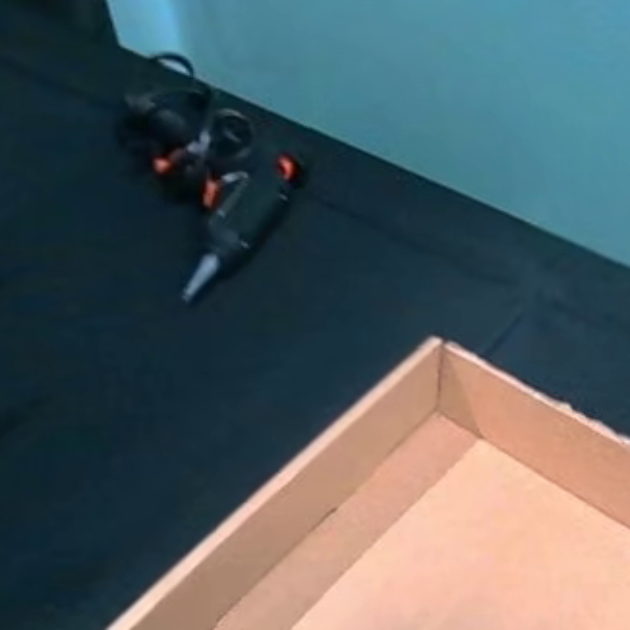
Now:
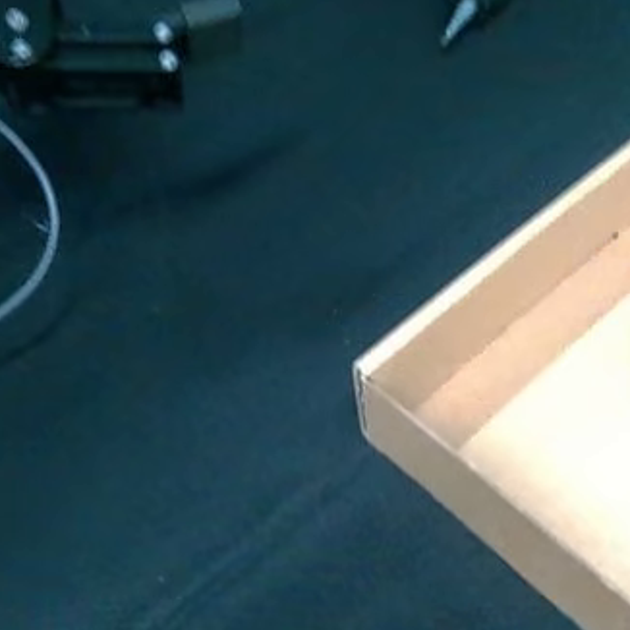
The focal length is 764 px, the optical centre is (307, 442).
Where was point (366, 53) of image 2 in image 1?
[114, 307]
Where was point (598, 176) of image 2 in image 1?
[286, 474]
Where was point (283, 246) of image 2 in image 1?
[2, 533]
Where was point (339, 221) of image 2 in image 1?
[63, 501]
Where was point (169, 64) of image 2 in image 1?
out of view
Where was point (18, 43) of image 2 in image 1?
out of view
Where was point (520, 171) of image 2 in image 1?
[250, 435]
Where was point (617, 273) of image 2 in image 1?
[332, 552]
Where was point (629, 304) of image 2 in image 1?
[341, 588]
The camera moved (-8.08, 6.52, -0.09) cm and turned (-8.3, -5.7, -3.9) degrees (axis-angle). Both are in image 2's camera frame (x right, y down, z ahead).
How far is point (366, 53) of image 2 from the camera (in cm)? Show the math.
Same point in image 1: (114, 307)
Lens distortion: small
Without the rotation = (114, 307) rotated by (8.3, 5.7, 3.9) degrees = (201, 182)
Parallax in x = 201 - 366 = -165 px
Pixels from centre = 201 - 307 = -106 px
Depth = (focal length · move right - pixels from centre · move ahead) / parallax = (764 · (-8.08) - (-106) · (-0.09)) / (-165) = (-6173.12 - 9.54) / (-165) = -6182.66 / (-165) = 37.5 cm
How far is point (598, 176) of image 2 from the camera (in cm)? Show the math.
Same point in image 1: (286, 474)
Lens distortion: small
Without the rotation = (286, 474) rotated by (8.3, 5.7, 3.9) degrees = (364, 364)
Parallax in x = 364 - 598 = -234 px
Pixels from centre = 364 - 307 = 57 px
Depth = (focal length · move right - pixels from centre · move ahead) / parallax = (764 · (-8.08) - 57 · (-0.09)) / (-234) = (-6173.12 - (-5.13)) / (-234) = -6167.99 / (-234) = 26.4 cm
